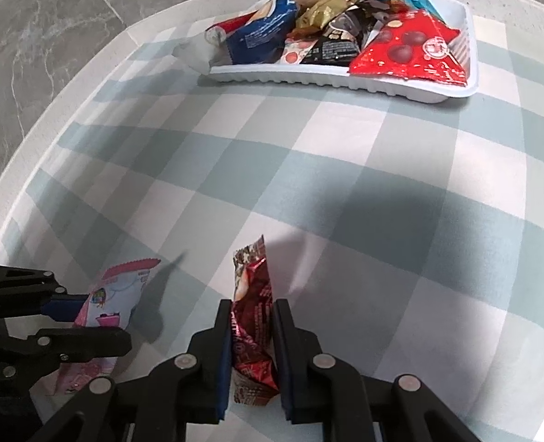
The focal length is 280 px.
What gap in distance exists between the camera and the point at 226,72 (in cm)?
23.3

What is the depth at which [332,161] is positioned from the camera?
17.9 cm

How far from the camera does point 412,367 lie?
108 millimetres

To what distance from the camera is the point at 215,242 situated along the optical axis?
0.180 meters

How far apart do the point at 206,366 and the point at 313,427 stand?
0.249 ft

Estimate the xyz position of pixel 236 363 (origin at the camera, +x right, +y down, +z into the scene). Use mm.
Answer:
(-13, 55, 98)

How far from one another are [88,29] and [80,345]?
0.691m

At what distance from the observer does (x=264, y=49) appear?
0.756 feet

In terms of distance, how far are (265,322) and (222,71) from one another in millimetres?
225

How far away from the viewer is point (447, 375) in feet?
0.325

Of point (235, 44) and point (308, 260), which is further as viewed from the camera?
point (235, 44)

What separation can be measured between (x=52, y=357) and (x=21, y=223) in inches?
15.95

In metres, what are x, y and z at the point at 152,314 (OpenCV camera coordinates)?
(-0.080, 0.063, 0.171)

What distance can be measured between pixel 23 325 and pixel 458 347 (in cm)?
40.9

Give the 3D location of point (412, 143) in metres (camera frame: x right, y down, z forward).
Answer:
(0.092, -0.051, 0.164)

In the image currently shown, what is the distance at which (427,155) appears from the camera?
0.512ft

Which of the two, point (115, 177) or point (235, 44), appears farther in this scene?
point (115, 177)

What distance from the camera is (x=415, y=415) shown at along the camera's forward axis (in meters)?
0.052

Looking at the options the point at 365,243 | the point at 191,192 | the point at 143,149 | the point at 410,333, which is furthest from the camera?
the point at 143,149

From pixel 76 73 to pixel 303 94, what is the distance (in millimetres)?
580

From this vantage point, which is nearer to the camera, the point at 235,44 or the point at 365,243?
the point at 365,243

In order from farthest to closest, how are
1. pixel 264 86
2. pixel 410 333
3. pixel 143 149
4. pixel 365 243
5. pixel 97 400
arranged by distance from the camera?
pixel 143 149 > pixel 264 86 > pixel 365 243 > pixel 410 333 > pixel 97 400

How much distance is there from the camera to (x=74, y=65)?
45.2 centimetres
